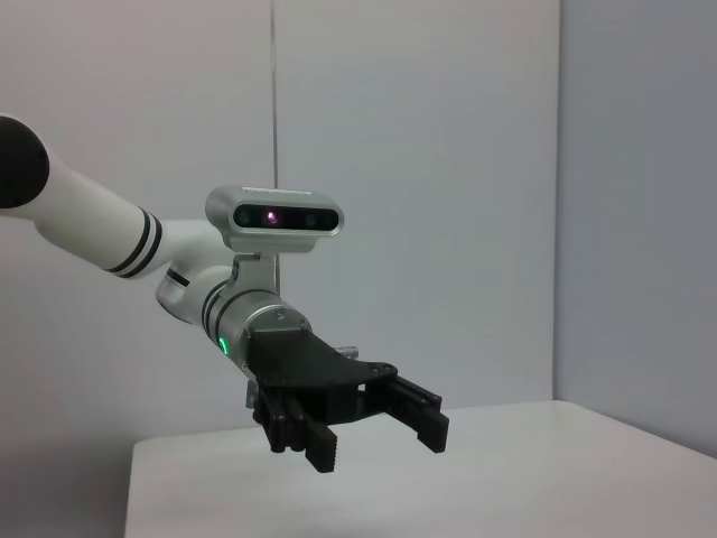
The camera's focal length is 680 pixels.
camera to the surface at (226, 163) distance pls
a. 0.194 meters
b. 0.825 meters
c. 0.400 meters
b. 0.825 meters

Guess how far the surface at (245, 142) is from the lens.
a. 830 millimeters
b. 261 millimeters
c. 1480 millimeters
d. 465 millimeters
a. 830 millimeters

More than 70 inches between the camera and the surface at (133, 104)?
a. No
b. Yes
a. No

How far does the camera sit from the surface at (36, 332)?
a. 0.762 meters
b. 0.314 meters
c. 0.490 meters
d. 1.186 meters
a. 0.762 meters

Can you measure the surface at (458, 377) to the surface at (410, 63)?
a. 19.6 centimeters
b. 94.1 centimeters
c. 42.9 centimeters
c. 42.9 centimeters

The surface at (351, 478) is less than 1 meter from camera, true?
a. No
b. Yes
b. Yes

